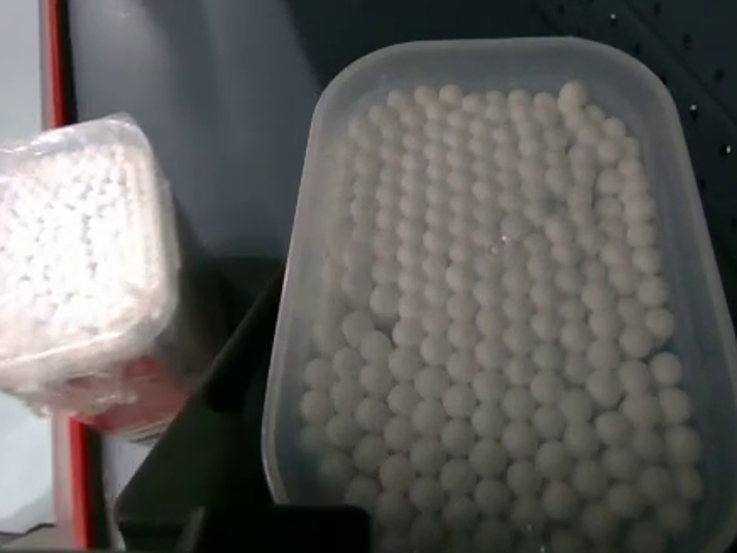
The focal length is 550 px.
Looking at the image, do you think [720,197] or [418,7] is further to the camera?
[418,7]

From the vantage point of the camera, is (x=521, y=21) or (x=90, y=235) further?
(x=521, y=21)

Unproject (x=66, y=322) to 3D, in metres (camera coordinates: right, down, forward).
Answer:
(-0.085, 0.013, 0.168)

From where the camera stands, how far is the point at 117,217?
19.0 cm

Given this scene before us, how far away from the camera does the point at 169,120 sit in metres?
0.330

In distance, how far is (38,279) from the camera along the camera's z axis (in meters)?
0.176

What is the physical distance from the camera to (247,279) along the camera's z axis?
0.275m

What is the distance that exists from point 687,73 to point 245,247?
0.226m

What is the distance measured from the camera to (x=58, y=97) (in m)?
0.341

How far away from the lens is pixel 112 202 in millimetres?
193

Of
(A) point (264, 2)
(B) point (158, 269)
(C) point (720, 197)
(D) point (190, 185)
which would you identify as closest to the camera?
(B) point (158, 269)

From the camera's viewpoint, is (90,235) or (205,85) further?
(205,85)

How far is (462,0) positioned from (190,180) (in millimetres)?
222

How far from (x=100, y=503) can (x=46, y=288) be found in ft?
0.330

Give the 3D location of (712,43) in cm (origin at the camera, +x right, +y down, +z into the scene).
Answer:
(15.0, -10.2, 22.6)

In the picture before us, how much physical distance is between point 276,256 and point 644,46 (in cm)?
21.3

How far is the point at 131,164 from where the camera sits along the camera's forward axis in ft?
0.658

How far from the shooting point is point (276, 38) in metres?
0.365

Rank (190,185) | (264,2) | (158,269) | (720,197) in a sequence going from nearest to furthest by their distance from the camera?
(158,269) → (720,197) → (190,185) → (264,2)

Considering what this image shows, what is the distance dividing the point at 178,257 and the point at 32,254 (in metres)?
0.041

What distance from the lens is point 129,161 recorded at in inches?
7.93

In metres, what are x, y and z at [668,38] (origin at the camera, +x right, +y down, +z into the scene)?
(0.143, -0.114, 0.249)

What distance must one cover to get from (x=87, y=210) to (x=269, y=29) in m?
0.230
